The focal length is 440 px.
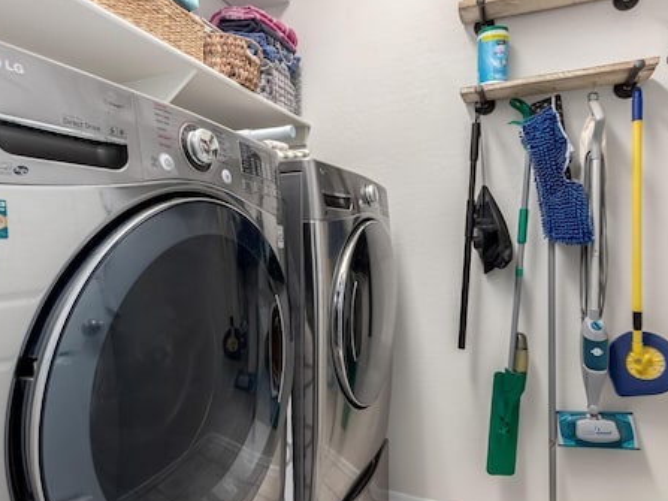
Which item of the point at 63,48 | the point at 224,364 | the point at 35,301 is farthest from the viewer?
the point at 63,48

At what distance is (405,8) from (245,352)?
157 centimetres

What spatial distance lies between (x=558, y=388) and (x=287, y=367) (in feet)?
3.61

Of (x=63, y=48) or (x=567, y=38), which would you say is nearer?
(x=63, y=48)

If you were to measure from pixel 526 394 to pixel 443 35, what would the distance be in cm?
138

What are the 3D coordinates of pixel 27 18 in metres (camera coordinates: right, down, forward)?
(-0.71, -0.54, 0.99)

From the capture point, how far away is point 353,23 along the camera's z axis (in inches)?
72.6

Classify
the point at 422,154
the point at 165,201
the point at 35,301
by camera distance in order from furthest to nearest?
1. the point at 422,154
2. the point at 165,201
3. the point at 35,301

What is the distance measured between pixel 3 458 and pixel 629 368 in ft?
5.31

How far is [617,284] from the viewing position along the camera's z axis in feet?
4.93

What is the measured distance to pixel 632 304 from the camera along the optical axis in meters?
1.40

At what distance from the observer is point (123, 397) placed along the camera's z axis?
1.85 ft

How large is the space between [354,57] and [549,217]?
3.34 ft

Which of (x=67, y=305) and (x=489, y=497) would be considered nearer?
(x=67, y=305)

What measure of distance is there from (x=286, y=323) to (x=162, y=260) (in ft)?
1.20

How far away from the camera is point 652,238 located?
148 cm

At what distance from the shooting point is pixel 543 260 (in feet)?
5.21

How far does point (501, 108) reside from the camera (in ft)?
5.36

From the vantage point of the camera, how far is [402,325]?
178 cm

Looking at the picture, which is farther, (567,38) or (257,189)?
(567,38)

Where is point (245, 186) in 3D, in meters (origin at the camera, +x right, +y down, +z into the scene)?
(-0.17, -0.12, 0.83)

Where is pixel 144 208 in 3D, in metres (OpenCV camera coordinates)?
(-0.27, -0.06, 0.61)

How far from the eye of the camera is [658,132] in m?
1.47
